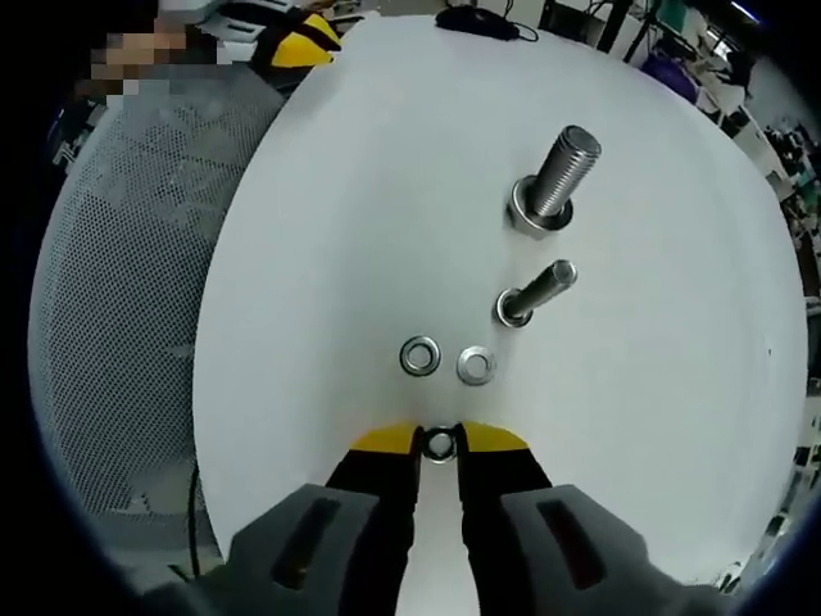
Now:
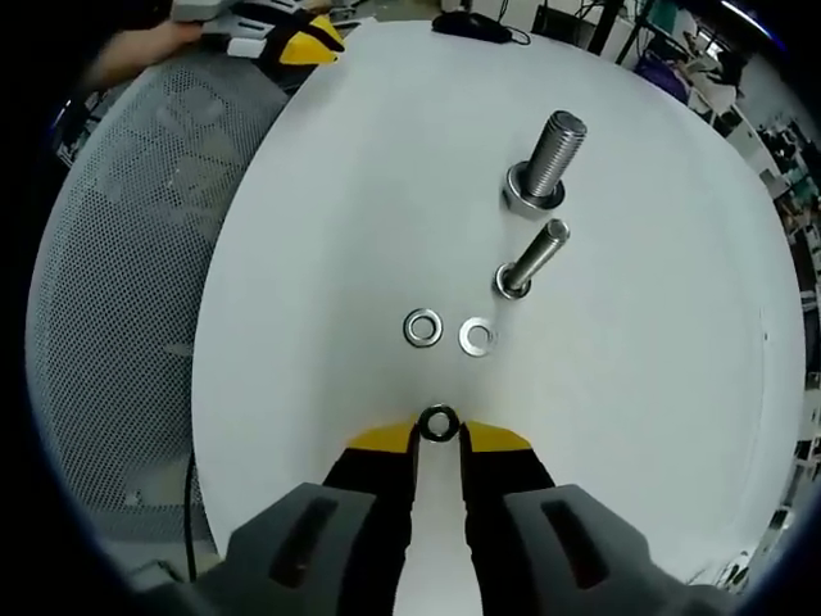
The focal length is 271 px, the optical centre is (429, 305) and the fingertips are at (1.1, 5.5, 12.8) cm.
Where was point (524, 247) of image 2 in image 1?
[527, 277]
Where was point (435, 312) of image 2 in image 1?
[433, 340]
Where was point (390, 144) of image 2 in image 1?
[389, 153]
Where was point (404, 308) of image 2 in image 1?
[402, 335]
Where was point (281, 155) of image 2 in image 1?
[279, 159]
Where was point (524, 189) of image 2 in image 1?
[529, 207]
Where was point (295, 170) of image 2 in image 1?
[291, 178]
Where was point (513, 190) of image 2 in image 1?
[518, 209]
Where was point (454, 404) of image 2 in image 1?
[454, 423]
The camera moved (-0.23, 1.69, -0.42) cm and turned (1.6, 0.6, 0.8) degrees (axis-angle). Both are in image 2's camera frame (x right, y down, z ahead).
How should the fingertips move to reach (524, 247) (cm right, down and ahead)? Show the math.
In image 1: (527, 277)
Lens distortion: too large to triangulate
Depth: about 14.7 cm
Right of the camera: about 5.5 cm
Down from the camera: about -3.4 cm
From the fingertips = (right, down, depth) - fingertips = (5.5, -3.4, 14.7) - (1.1, 5.5, 12.8) = (4.4, -8.9, 1.9) cm
Between the fingers? no
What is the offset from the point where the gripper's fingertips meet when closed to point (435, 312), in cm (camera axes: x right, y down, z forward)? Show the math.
In image 1: (433, 340)
Lens distortion: small
Without the rotation = (433, 340) rotated by (-1.6, -0.6, -0.8) degrees = (431, 348)
Parallax in y = 348 - 312 = 36 px
Pixels from centre = 348 - 305 = 43 px
Depth = (focal length * move down - pixels from centre * move ahead) / parallax = (271 * 1.69 - 43 * (-0.42)) / 36 = (457.99 - (-18.06)) / 36 = 476.05 / 36 = 13.2 cm
Right of the camera = (x - centre x) * depth / focal length = (435 - 429) * 13.2 / 271 = 0.3 cm
Down from the camera = (y - centre y) * depth / focal length = (312 - 305) * 13.2 / 271 = 0.3 cm
From the fingertips = (right, down, depth) - fingertips = (0.3, 0.3, 13.2) - (1.1, 5.5, 12.8) = (-0.8, -5.2, 0.4) cm
Between the fingers? no
